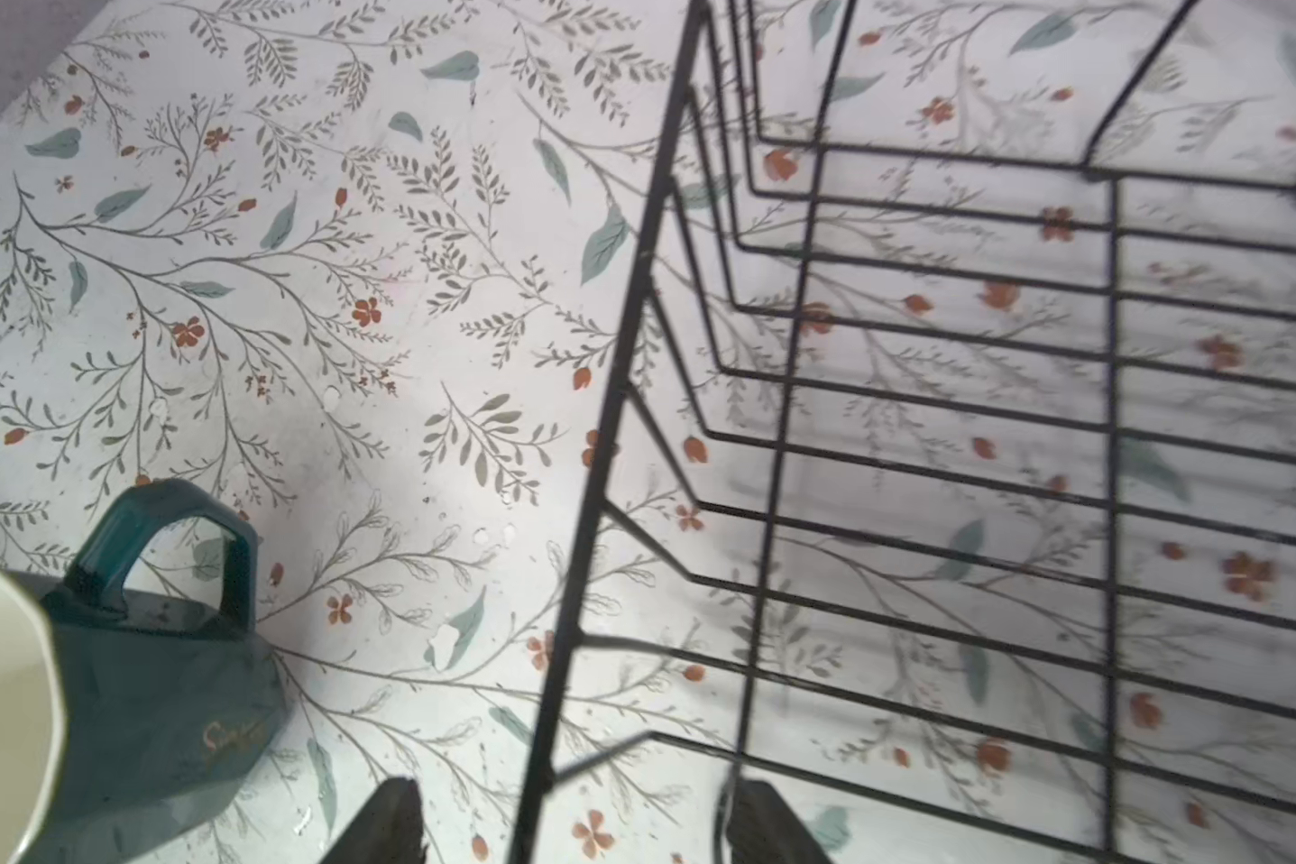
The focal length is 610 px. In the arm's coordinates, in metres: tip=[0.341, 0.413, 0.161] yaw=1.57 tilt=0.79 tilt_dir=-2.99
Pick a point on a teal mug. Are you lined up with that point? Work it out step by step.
Teal mug: at (2, 726)
Going straight down, the gripper lands at: (626, 734)
Error right in the image ~ -0.176 m
Error up in the image ~ 0.007 m
Image right, in the arm's axes = (cos(yaw), sin(yaw)) = (cos(1.57), sin(1.57)) = (0.001, 1.000)
Image up, in the arm's axes = (-sin(yaw), cos(yaw)) = (-1.000, 0.001)
Move = error right * image right + error up * image up = -0.176 * (0.001, 1.000) + 0.007 * (-1.000, 0.001) = (-0.007, -0.176) m
Goal = tip + move = (0.341, 0.413) + (-0.007, -0.176) = (0.334, 0.237) m
Length of the move = sqrt((-0.007)**2 + (-0.176)**2) = 0.176 m
Lined up (within 0.02 m)? 0.176 >= 0.02, so no
